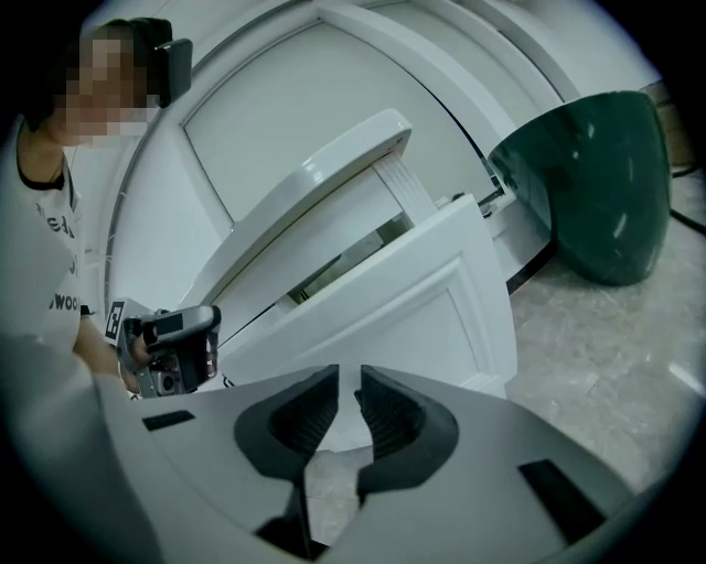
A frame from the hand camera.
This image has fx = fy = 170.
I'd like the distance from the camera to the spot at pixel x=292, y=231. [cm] 26.2 centimeters
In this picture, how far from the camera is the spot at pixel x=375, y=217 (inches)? 9.8 inches
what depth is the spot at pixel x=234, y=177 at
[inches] 32.8 inches
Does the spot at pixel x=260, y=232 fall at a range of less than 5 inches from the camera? no
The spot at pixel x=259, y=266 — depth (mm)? 280 millimeters
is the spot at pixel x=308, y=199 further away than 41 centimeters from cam no
